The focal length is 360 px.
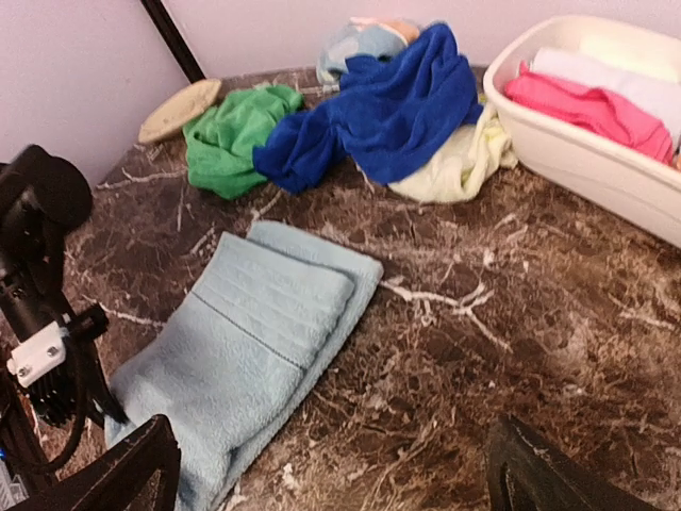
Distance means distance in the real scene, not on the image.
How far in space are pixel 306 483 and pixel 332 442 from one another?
0.111 ft

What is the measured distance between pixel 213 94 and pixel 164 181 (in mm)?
236

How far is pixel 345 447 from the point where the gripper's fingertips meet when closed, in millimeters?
144

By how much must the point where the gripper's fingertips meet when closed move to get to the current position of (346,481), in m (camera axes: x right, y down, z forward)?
(0.010, 0.092, 0.109)

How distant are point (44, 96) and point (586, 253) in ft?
2.868

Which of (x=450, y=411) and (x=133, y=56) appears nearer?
(x=450, y=411)

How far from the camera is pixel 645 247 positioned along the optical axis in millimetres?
217

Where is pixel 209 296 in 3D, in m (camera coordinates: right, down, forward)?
(-0.111, 0.037, 0.319)

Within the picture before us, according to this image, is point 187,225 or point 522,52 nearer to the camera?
point 522,52

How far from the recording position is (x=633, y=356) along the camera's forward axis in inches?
7.11

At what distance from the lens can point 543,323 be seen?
0.220 metres

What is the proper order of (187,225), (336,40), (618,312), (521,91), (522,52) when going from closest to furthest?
(618,312), (521,91), (522,52), (187,225), (336,40)

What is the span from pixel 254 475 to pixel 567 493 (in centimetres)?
22.3

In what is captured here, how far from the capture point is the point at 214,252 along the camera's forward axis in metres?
0.371

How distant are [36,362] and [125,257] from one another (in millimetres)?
290

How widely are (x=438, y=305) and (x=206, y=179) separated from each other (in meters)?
0.306

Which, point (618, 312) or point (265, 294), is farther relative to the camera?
point (265, 294)

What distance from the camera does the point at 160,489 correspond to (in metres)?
0.080

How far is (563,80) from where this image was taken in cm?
26.0

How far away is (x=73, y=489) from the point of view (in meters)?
0.052

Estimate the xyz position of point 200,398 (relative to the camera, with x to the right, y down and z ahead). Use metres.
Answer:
(-0.098, 0.108, 0.250)

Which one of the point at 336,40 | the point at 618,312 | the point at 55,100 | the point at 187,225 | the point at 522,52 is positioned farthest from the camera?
the point at 55,100

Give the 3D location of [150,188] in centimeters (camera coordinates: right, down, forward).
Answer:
(-28.1, -10.5, 51.7)

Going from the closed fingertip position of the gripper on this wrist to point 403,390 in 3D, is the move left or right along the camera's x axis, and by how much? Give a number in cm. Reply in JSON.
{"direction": "right", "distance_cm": 4.8}

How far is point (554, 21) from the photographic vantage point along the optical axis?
31.6cm

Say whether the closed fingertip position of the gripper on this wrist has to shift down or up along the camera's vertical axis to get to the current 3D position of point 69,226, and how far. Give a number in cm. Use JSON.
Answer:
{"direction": "up", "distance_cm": 7.3}

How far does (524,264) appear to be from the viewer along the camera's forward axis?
251 mm
